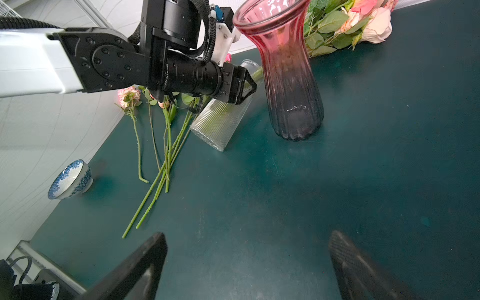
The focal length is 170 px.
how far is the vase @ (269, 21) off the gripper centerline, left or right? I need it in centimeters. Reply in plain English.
The left/right displacement of the vase @ (269, 21) relative to the tool tip is 2.4 centimetres to the right.
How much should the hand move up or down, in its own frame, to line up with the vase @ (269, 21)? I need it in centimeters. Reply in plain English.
In the gripper's frame, the vase @ (269, 21)'s up/down displacement from the approach line is 12.1 centimetres up.
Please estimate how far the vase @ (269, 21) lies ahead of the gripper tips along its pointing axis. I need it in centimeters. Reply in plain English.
Only counting the approach direction, the vase @ (269, 21) is forward of the fingertip plane by 15.9 centimetres.
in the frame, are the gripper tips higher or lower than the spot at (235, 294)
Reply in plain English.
In the frame, the gripper tips appear higher than the spot at (235, 294).
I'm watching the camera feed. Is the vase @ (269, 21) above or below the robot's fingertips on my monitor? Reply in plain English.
The vase @ (269, 21) appears above the robot's fingertips in the photo.
